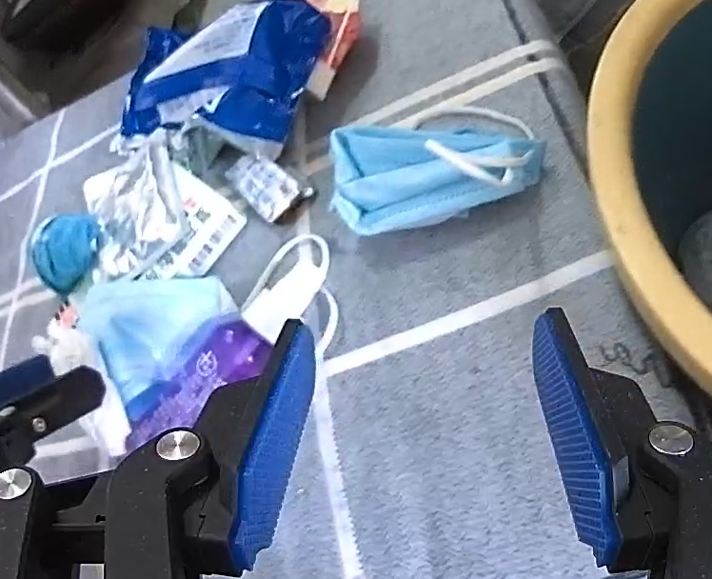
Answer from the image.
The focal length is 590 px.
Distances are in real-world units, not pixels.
I'd like to know the distance between the spot at (x=326, y=132) and the spot at (x=1, y=428). ~8.7 inches
I'd like to know the distance between the spot at (x=449, y=425) and the spot at (x=215, y=282). ~5.2 inches
I'd like to know the distance between the spot at (x=525, y=427) and the spot at (x=463, y=90). ~6.7 inches
How far is the spot at (x=49, y=295) from me, looking through this camera? ~14.2 inches
How far is the spot at (x=1, y=428) from where the picture was taken? ~6.7 inches
Need the closer of the spot at (x=326, y=132) and the spot at (x=525, y=427) to the camera. The spot at (x=525, y=427)
